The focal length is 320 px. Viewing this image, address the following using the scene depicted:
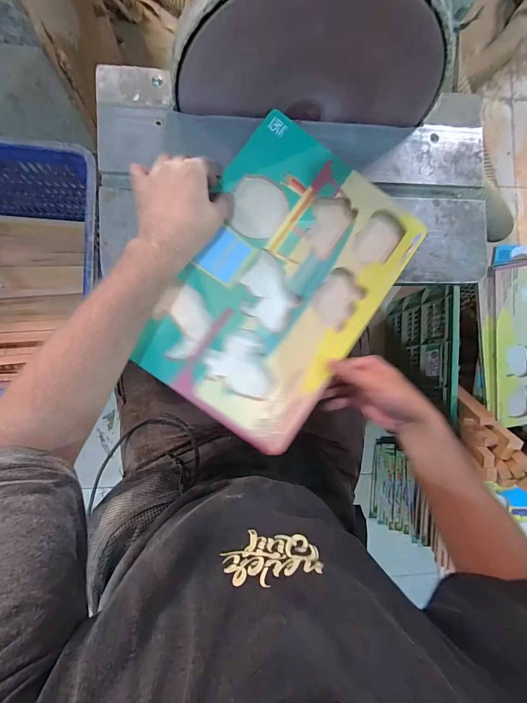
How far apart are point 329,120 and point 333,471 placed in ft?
1.635

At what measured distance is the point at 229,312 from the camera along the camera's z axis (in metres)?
0.382

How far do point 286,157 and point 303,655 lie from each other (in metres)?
0.469

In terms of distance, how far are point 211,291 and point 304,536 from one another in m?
0.292

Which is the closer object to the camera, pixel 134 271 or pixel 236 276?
pixel 134 271

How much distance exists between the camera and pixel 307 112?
0.389 m

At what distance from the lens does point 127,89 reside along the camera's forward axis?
380 mm

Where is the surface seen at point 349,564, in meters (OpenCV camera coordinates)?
(0.083, 0.206, 0.311)

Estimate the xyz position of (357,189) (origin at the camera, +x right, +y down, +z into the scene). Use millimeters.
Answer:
(118, -202, 400)

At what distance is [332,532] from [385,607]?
10.5 cm

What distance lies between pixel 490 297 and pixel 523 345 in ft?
0.417

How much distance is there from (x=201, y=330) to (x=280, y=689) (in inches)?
11.89

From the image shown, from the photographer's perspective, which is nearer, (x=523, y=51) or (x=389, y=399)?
(x=389, y=399)

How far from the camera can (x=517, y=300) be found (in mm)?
651

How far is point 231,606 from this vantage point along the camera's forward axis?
0.742 ft

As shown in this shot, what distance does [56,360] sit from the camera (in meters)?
0.268

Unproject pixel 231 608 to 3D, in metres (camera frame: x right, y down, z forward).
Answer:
(-0.023, 0.180, 0.224)

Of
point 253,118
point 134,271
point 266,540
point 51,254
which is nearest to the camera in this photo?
point 134,271

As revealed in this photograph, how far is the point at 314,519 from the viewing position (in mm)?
375

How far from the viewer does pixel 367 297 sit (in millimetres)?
400

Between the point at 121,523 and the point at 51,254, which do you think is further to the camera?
the point at 51,254

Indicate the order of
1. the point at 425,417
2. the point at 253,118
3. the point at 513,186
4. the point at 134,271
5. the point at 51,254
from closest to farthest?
the point at 134,271 < the point at 425,417 < the point at 253,118 < the point at 51,254 < the point at 513,186

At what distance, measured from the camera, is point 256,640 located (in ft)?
0.660
